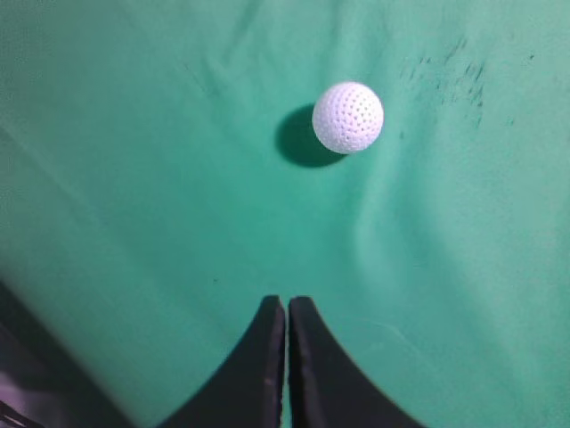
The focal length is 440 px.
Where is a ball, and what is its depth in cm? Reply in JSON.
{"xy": [349, 111], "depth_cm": 23.8}
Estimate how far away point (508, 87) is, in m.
0.276
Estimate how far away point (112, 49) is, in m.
0.294
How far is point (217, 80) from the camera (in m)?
0.288
